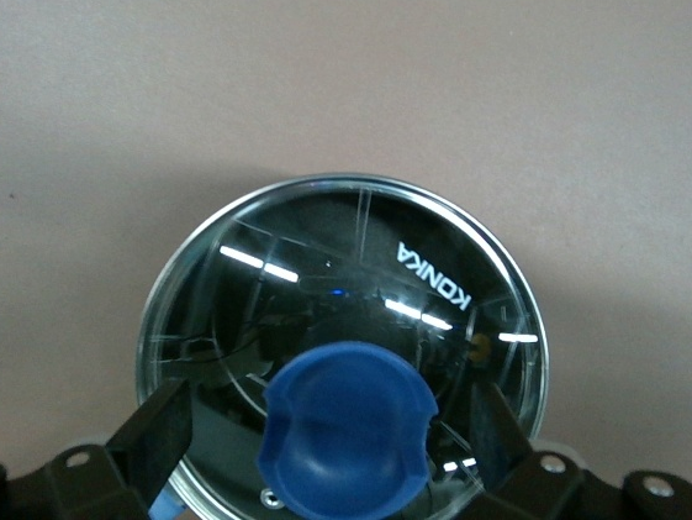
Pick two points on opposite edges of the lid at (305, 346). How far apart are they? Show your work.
True size: about 16.7 cm
Edges: (138, 348), (545, 344)
Apparent size = sqrt((545 - 138)^2 + (348 - 344)^2) = 407 px
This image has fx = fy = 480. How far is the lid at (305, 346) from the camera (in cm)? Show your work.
Distance from the camera = focal length * true size / apparent size = 480 * 16.7 / 407 = 19.7 cm
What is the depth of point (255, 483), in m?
0.202
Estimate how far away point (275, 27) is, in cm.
26.7
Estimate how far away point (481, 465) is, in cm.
13.5
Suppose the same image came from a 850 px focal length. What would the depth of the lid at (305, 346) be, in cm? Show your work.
Distance from the camera = focal length * true size / apparent size = 850 * 16.7 / 407 = 34.9 cm
